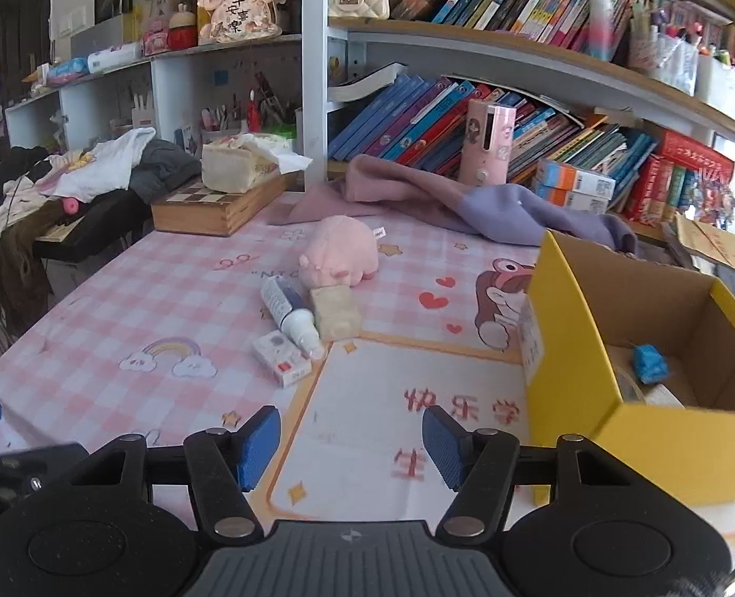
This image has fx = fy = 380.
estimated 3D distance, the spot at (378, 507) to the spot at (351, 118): 70.6cm.
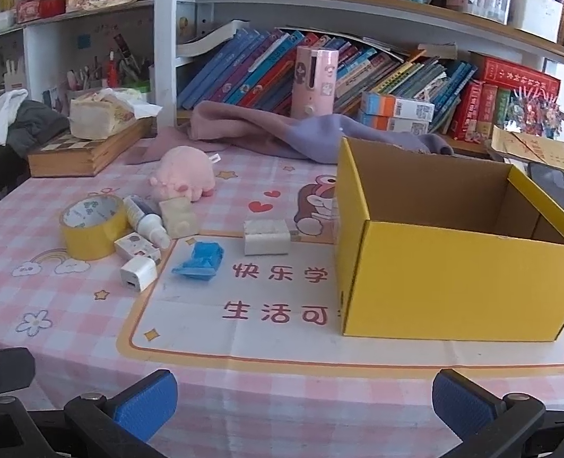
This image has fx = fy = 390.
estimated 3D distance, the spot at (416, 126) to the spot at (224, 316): 62.0cm.
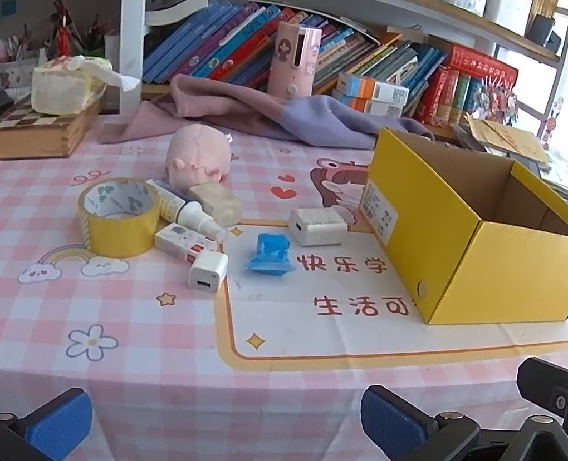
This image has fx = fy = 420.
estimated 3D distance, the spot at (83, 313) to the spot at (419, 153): 43.4cm.
